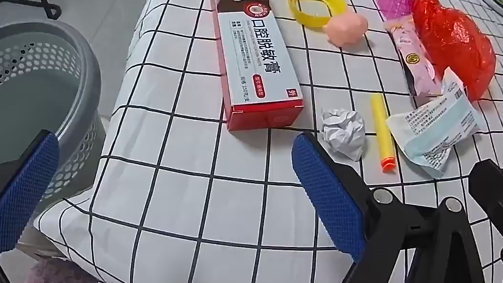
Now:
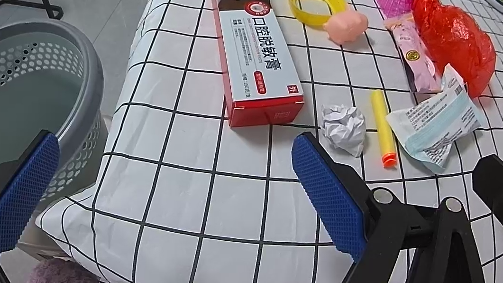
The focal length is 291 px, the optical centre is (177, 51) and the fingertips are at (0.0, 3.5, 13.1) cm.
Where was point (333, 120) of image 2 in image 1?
[332, 124]
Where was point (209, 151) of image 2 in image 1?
[207, 154]
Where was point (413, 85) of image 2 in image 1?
[412, 88]
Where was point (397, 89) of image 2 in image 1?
[397, 93]
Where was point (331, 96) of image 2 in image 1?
[331, 100]
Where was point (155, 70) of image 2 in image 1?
[153, 71]
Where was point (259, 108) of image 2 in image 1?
[258, 112]
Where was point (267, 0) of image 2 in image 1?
[266, 2]
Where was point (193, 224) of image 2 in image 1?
[191, 229]
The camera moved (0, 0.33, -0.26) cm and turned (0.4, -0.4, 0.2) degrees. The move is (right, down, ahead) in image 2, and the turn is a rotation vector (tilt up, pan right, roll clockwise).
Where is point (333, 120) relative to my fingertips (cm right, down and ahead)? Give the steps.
In image 1: (332, 124)
Lens distortion: too large to triangulate
Depth: about 18.7 cm
Right of the camera: about 11.4 cm
Down from the camera: about 5.0 cm
From the fingertips = (right, down, depth) - fingertips = (11.4, 5.0, 18.7) - (0.0, 3.5, 13.1) = (11.4, 1.5, 5.6) cm
Between the fingers? no
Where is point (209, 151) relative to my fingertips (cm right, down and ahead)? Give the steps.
In image 1: (207, 154)
Lens distortion: small
With the camera's turn undone = (207, 154) rotated by (-0.4, 0.4, -0.2) degrees = (209, 156)
Parallax in y = 156 - 151 = 5 px, too small to triangulate
Depth: about 20.3 cm
Right of the camera: about 2.4 cm
Down from the camera: about 7.3 cm
From the fingertips = (right, down, depth) - fingertips = (2.4, 7.3, 20.3) - (0.0, 3.5, 13.1) = (2.4, 3.8, 7.2) cm
Between the fingers? no
